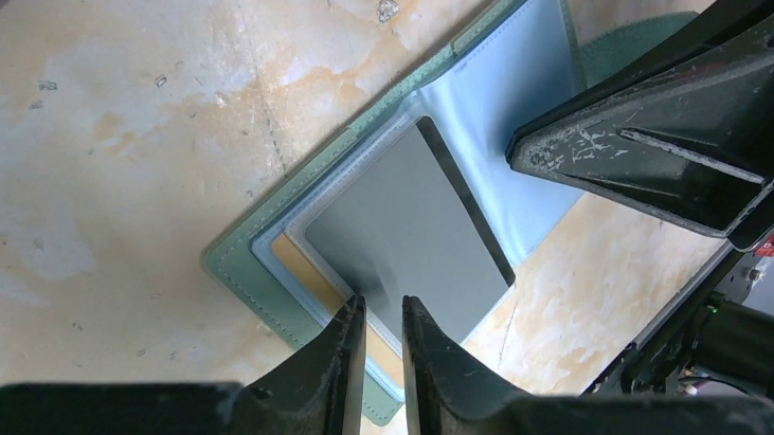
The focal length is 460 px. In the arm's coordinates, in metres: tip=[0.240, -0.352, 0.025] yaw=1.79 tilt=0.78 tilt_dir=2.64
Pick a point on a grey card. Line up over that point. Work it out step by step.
Grey card: pixel (401, 235)
Going straight down, the gripper lands at: (356, 291)
Offset right in the picture ≈ 0.012 m
Offset up in the picture ≈ 0.022 m
Picture right, in the arm's axes = (cos(yaw), sin(yaw)) = (cos(1.79), sin(1.79)) = (-0.217, 0.976)
Picture up, in the arm's axes = (-sin(yaw), cos(yaw)) = (-0.976, -0.217)
Move = offset right × picture right + offset up × picture up = 0.012 × (-0.217, 0.976) + 0.022 × (-0.976, -0.217) = (-0.024, 0.007) m
Goal = tip + move = (0.240, -0.352) + (-0.024, 0.007) = (0.216, -0.345) m
Length of the move = √((-0.024)² + 0.007²) = 0.025 m
Lined up already (within 0.02 m)? 0.025 ≥ 0.02, so no
